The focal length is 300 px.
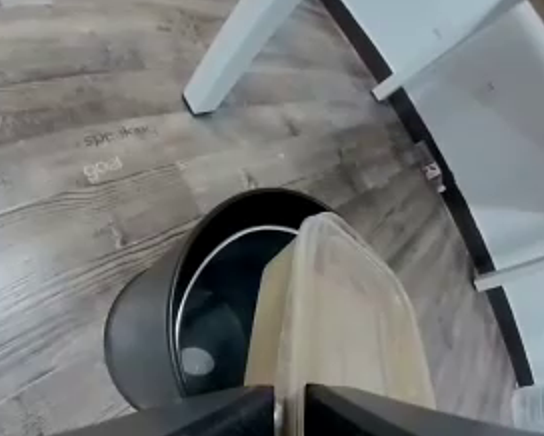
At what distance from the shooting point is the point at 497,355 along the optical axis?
1126 mm

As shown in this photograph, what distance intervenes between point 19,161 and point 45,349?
10.07 inches

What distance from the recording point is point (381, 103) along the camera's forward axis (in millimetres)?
1245

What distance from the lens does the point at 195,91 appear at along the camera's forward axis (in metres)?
0.55

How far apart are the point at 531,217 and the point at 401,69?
84.7 cm

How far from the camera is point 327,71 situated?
1.03 metres

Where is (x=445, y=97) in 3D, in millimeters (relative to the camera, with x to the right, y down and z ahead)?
(739, -537, 1163)

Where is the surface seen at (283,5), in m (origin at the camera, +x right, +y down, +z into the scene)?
(0.012, -0.306, 0.391)

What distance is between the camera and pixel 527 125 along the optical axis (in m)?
0.98

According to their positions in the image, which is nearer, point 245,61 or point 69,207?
point 69,207

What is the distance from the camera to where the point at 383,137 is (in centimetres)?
110.5

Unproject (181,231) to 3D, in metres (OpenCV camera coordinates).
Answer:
(-0.145, 0.020, 0.476)

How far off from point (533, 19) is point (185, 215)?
1.42 metres

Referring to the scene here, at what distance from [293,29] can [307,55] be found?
12.9 cm

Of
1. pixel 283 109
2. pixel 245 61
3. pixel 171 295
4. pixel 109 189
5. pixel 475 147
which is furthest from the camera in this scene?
pixel 475 147

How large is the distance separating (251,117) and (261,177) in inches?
6.19

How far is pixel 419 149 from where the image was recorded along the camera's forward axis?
1266 millimetres

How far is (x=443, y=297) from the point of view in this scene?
94.5 cm

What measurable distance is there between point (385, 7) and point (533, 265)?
131.0 centimetres

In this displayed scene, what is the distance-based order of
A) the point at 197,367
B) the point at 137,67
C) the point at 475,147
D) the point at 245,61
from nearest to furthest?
the point at 197,367
the point at 245,61
the point at 137,67
the point at 475,147

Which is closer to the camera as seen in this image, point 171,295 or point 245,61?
point 171,295

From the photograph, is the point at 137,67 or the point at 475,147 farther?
the point at 475,147

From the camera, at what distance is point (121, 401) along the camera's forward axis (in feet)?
1.09
